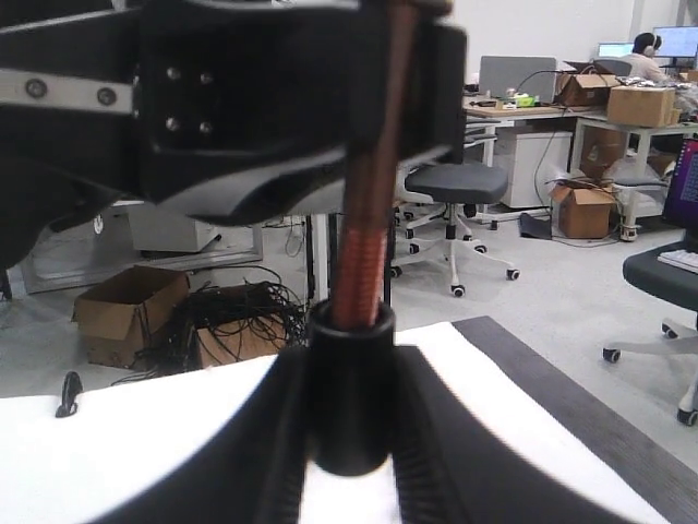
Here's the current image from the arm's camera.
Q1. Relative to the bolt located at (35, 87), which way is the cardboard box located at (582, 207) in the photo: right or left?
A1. right

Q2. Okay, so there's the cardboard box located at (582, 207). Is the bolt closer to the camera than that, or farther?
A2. closer

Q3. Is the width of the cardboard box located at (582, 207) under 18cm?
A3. nope

